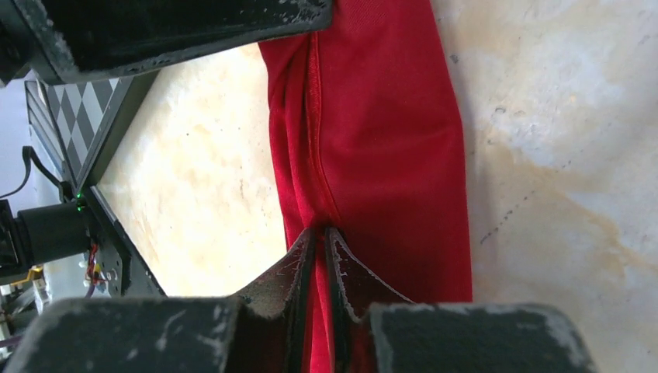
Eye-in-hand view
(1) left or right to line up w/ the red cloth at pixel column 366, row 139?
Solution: right
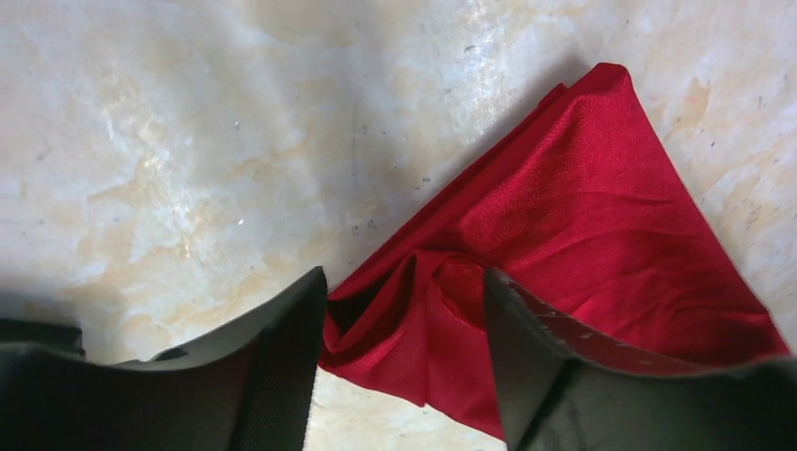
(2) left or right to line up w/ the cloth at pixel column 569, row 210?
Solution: right
